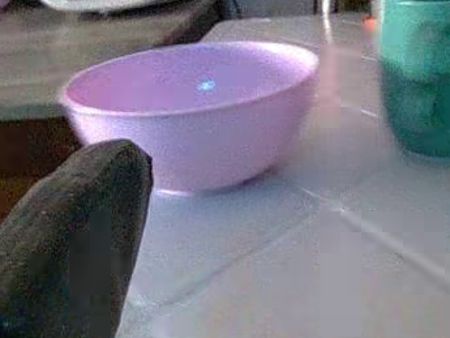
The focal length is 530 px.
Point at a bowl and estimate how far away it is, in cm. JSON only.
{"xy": [215, 110], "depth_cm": 25.2}
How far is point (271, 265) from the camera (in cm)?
23.1
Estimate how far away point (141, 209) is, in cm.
9.6
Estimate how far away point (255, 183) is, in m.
0.301
